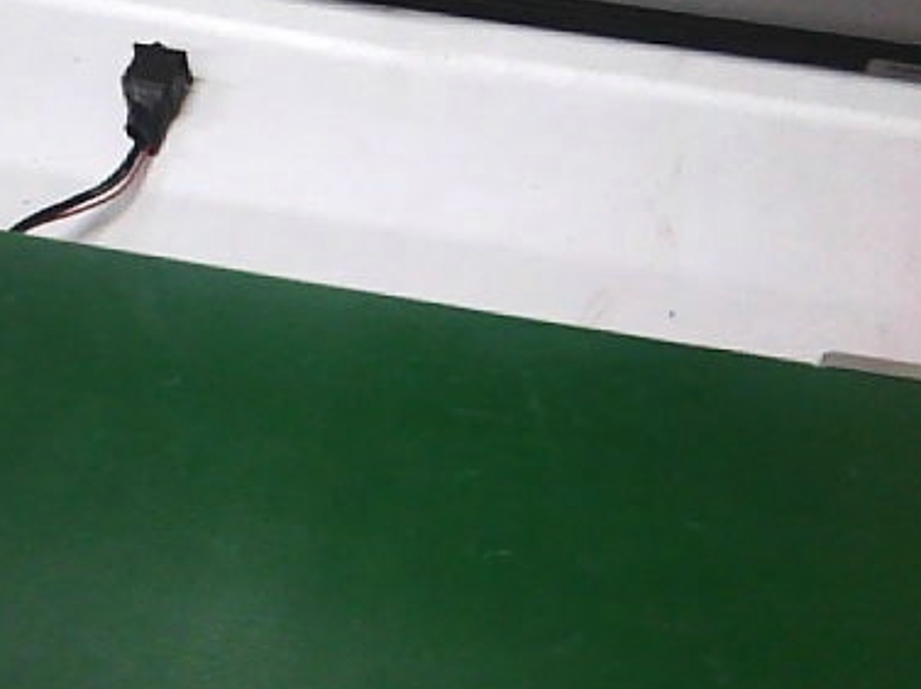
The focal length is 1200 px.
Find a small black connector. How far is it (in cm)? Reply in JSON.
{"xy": [157, 79], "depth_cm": 44.0}
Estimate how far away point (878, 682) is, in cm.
28.0
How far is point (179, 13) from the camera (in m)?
0.47
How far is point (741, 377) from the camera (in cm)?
31.3
